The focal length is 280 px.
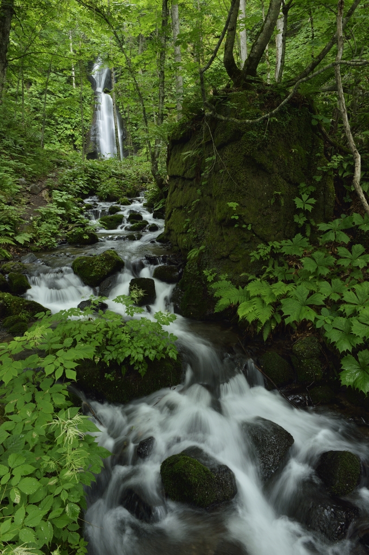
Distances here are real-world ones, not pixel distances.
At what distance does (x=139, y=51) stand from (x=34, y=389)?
2349 centimetres

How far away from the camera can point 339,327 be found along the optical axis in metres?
3.79

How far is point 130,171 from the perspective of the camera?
16.0 meters

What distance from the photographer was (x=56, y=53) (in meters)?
11.1

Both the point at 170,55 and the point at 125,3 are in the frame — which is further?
the point at 170,55

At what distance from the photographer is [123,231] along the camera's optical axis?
10.3 meters

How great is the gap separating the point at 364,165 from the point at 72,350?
220 inches

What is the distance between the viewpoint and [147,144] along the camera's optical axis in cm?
1198

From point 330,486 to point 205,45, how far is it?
8.44 meters

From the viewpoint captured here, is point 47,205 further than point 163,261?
Yes

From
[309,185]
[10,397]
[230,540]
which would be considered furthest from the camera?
[309,185]

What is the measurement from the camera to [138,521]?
2.98 metres

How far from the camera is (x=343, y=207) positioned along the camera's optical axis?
542 cm

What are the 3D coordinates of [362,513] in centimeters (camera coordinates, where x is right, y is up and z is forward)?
(185, -245, 291)

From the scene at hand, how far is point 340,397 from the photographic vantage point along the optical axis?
13.6 ft

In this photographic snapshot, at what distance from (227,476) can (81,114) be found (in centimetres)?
1830

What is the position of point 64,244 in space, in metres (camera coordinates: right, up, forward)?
(-3.76, 1.03, 8.79)

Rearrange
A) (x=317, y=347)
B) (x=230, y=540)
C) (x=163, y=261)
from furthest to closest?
(x=163, y=261)
(x=317, y=347)
(x=230, y=540)

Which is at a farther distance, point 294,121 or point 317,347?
point 294,121

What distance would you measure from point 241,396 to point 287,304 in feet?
5.34

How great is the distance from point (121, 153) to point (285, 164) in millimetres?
23741

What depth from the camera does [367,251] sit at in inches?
190

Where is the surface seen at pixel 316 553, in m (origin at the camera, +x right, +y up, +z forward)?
(1.27, -2.67, 2.71)
